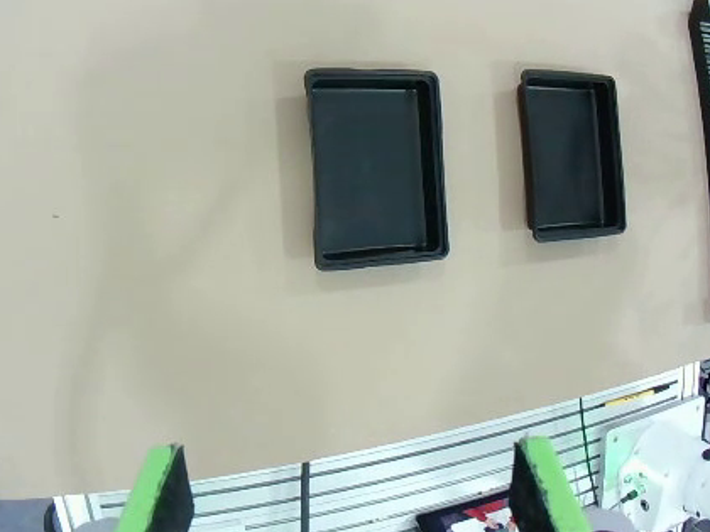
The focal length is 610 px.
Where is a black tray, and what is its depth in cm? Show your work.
Position in the image: (374, 120)
Opposite edges: (371, 71), (382, 264)
Apparent size = √((382 - 371)² + (264 - 71)²) = 193 px
True size ≈ 18.9 cm
Depth = focal length · true size / apparent size = 610 · 18.9 / 193 = 59.7 cm
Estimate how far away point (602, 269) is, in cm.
71.0
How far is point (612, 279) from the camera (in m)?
0.717
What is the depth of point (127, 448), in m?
0.554
